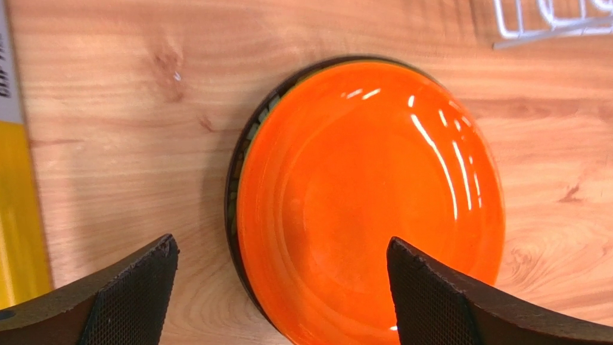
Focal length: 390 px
Is the claw currently positioned right of the darker plate at 235,183? Answer yes or no.
=> Yes
what's the camera-frame offset from the darker plate at 235,183 to the orange plate at 370,210 (left/right, up/down, forward/back)? (in millimeters)
=> 69 mm to the right, 13 mm down, 37 mm forward
